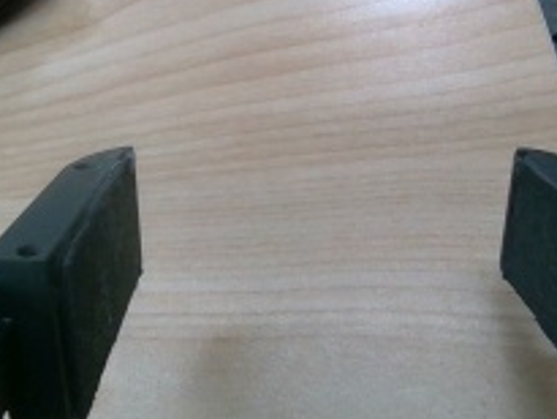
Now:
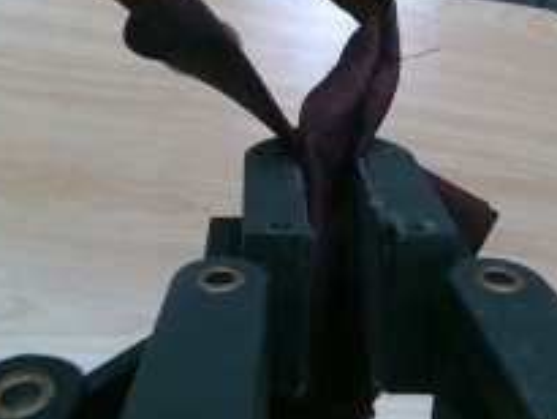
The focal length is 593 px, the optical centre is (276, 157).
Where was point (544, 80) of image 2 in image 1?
out of view
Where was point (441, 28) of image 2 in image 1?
out of view
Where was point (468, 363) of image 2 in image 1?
on the gripper
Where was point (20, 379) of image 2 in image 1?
on the gripper
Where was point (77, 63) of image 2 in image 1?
out of view
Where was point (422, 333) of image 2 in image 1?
on the gripper
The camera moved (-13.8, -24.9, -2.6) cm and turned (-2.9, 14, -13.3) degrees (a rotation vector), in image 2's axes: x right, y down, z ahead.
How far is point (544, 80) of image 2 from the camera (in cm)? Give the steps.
In image 1: out of view, so can't triangulate
Depth by eye ≈ 35.8 cm
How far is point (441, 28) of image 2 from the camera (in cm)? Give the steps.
In image 1: out of view, so can't triangulate
Depth by eye ≈ 37.3 cm
